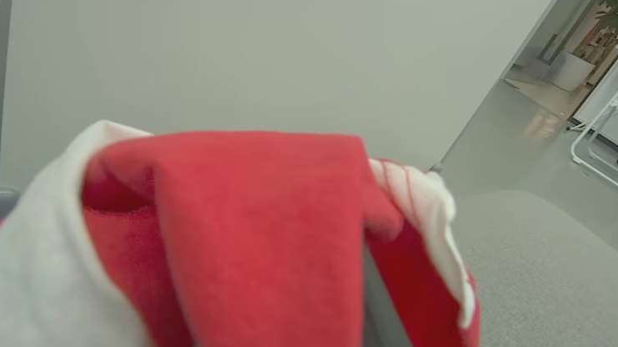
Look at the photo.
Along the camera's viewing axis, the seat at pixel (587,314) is 491 millimeters out.
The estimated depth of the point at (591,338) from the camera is 455 millimeters.
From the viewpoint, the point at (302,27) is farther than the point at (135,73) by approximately 80 millimeters.
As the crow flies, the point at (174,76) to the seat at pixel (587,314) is 554 millimeters.
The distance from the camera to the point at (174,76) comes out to 480 millimeters.
